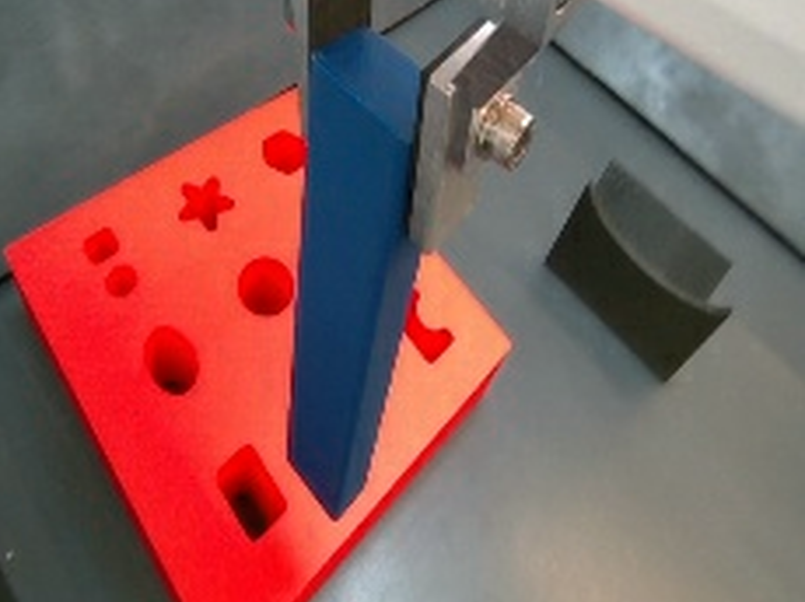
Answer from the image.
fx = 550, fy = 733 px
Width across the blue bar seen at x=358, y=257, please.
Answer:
about 1.4 in
